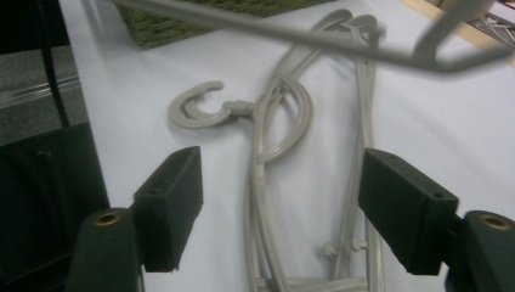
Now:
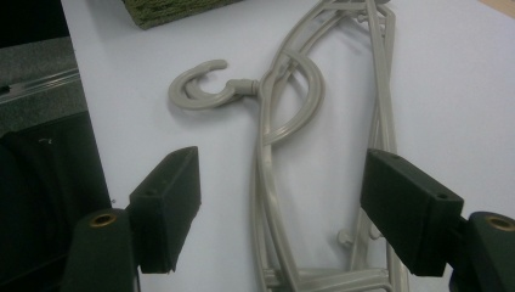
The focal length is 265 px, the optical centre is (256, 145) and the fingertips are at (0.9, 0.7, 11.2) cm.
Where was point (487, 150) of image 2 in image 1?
[458, 170]
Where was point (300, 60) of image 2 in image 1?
[291, 83]
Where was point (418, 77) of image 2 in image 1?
[397, 101]
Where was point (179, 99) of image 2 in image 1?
[178, 118]
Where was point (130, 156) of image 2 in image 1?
[131, 170]
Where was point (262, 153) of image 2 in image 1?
[255, 171]
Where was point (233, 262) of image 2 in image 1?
[228, 272]
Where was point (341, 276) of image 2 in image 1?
[326, 285]
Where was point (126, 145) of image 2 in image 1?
[127, 159]
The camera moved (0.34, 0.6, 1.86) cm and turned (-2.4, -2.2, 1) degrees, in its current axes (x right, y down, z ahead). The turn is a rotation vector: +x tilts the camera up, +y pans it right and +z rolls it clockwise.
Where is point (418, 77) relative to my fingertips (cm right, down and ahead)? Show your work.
Same point in image 1: (397, 101)
Lens distortion: small
Corrected for the turn = (397, 101) rotated by (2.4, 2.2, -1) degrees = (411, 86)
Disparity in y = 86 - 77 = 9 px, too small to triangulate
Depth by eye: about 27.6 cm
Right of the camera: about 17.0 cm
Down from the camera: about -7.2 cm
From the fingertips = (right, down, depth) - fingertips = (17.0, -7.2, 27.6) - (0.9, 0.7, 11.2) = (16.1, -7.9, 16.4) cm
Is that point where the fingertips would close? no
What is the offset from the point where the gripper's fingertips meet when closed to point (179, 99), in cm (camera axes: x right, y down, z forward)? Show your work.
Same point in image 1: (178, 118)
Lens distortion: small
Corrected for the turn = (178, 118) rotated by (2.4, 2.2, -1) degrees = (188, 108)
Disparity in x = 188 - 179 = 9 px, too small to triangulate
Depth by eye: about 24.3 cm
Right of the camera: about -7.2 cm
Down from the camera: about -4.3 cm
From the fingertips = (right, down, depth) - fingertips = (-7.2, -4.3, 24.3) - (0.9, 0.7, 11.2) = (-8.1, -5.0, 13.1) cm
Is that point where the fingertips would close? no
